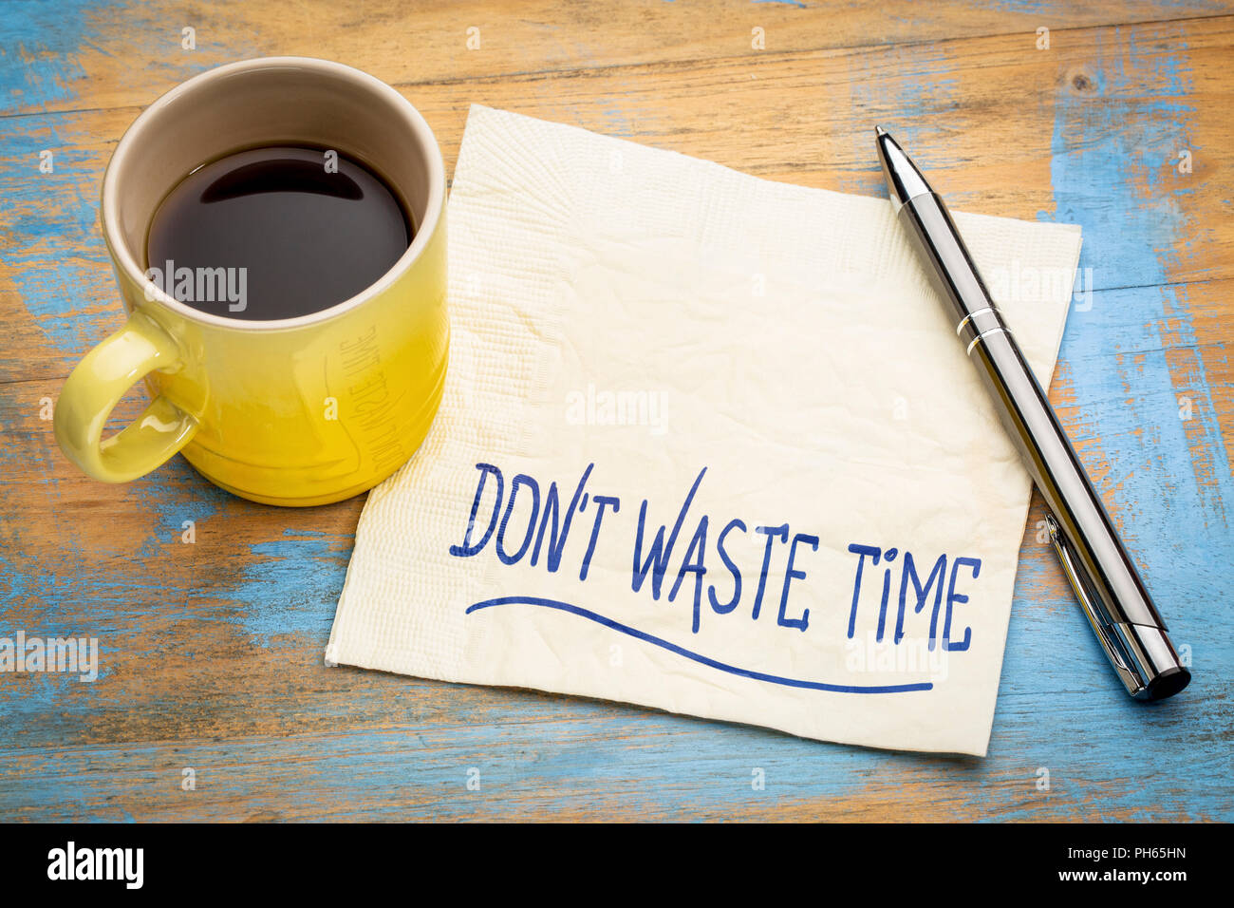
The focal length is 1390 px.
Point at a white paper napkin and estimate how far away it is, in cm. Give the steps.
Pixel: (727, 397)
Endpoints: (449, 397), (1023, 520)
Span in pixels = √((1023 − 449)² + (520 − 397)²) = 587 px
True span ≈ 12.6 cm
Distance from the camera = focal length × true span ÷ span in pixels = 1390 × 12.6 ÷ 587 = 29.8 cm
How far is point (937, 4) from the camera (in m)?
0.338
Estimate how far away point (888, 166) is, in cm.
31.6
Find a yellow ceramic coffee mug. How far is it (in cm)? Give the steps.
Pixel: (271, 368)
Endpoints: (233, 491), (319, 61)
Span in pixels = √((319 − 233)² + (491 − 61)²) = 439 px
True span ≈ 8.1 cm
Distance from the camera = focal length × true span ÷ span in pixels = 1390 × 8.1 ÷ 439 = 25.6 cm
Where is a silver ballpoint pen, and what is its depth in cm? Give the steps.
Pixel: (1037, 444)
Endpoints: (880, 127), (1167, 695)
Span in pixels = √((1167 − 880)² + (695 − 127)²) = 636 px
True span ≈ 13.5 cm
Distance from the camera = focal length × true span ÷ span in pixels = 1390 × 13.5 ÷ 636 = 29.5 cm
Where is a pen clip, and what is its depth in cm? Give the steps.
Pixel: (1093, 611)
Endpoints: (1045, 516), (1138, 695)
Span in pixels = √((1138 − 1045)² + (695 − 516)²) = 202 px
True span ≈ 4.2 cm
Distance from the camera = focal length × true span ÷ span in pixels = 1390 × 4.2 ÷ 202 = 28.9 cm
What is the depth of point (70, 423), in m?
0.238
